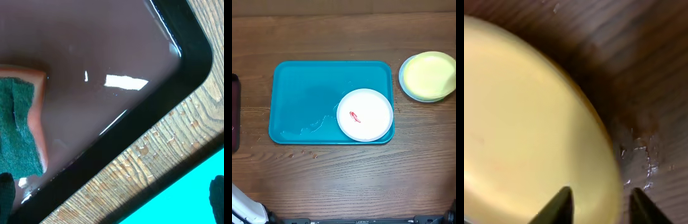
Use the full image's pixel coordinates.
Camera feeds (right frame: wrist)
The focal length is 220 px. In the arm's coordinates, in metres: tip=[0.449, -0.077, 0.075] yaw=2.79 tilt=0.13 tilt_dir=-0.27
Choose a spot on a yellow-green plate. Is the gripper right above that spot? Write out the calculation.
Yellow-green plate: pixel (488, 120)
Going straight down, the gripper lands at: (613, 121)
Error right in the image ~ -0.092 m
Error up in the image ~ 0.003 m
Image right, in the arm's axes = (cos(yaw), sin(yaw)) = (cos(2.79), sin(2.79)) = (-0.939, 0.344)
Image up, in the arm's axes = (-sin(yaw), cos(yaw)) = (-0.344, -0.939)
Move = error right * image right + error up * image up = -0.092 * (-0.939, 0.344) + 0.003 * (-0.344, -0.939) = (0.085, -0.034) m
Target = tip + move = (0.449, -0.077) + (0.085, -0.034) = (0.534, -0.111) m
Length of the move = sqrt(0.085**2 + (-0.034)**2) = 0.092 m
Lined up (within 0.02 m)? 0.092 >= 0.02, so no
